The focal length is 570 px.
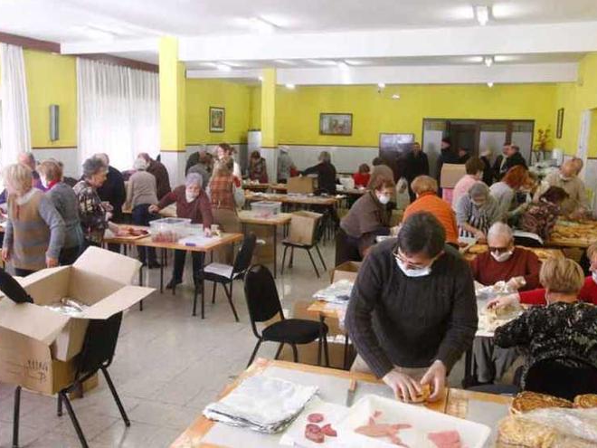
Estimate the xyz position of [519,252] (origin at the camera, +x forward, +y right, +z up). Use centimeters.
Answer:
(407, 157, -20)

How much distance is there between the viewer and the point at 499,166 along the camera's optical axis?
1195 cm

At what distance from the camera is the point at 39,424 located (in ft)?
10.9

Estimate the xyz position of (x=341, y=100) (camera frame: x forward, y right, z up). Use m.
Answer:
(14.75, 1.11, 3.21)

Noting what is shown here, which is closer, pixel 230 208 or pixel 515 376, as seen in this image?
pixel 515 376

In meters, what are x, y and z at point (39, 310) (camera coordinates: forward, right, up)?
(2.61, -1.20, -0.40)

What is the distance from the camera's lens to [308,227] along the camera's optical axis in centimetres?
693

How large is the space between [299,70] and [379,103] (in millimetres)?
2834

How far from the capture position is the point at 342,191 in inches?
417

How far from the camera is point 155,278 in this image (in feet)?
22.1

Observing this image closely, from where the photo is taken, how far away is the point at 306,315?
424 centimetres

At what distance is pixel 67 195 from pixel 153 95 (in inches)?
321

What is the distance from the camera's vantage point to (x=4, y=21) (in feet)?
25.4

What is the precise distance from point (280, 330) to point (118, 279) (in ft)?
3.58

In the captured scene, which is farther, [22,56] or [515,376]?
[22,56]

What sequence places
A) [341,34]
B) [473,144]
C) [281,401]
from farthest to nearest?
[473,144] → [341,34] → [281,401]

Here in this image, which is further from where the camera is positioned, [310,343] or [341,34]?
[341,34]

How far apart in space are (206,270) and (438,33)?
4.67 meters

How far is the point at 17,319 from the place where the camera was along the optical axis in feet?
8.50

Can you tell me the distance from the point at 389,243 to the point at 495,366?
2037mm

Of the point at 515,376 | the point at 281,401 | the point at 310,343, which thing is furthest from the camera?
the point at 310,343

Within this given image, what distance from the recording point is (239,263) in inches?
211

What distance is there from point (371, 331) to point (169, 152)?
724 centimetres
